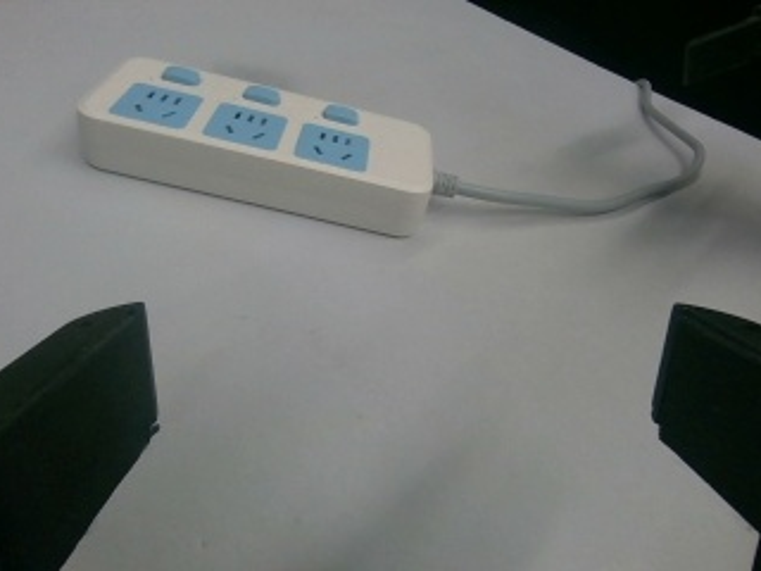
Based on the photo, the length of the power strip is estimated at 17 centimetres.
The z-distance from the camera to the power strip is 23 centimetres.
